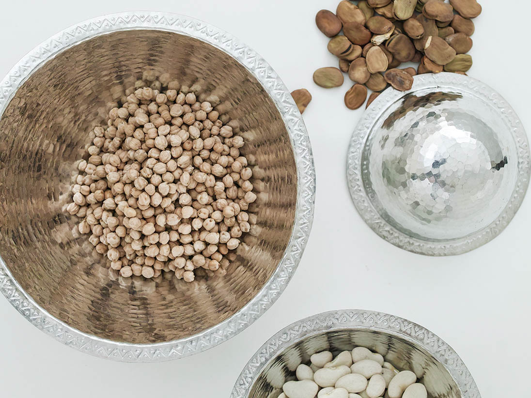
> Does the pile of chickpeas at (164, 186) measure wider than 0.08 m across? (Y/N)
Y
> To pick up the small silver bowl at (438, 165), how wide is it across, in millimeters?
~135 mm
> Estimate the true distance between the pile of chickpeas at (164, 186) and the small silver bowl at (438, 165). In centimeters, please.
~19.6 cm
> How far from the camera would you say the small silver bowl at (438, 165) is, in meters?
~0.511 m
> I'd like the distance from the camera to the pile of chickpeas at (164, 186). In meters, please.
~0.530 m
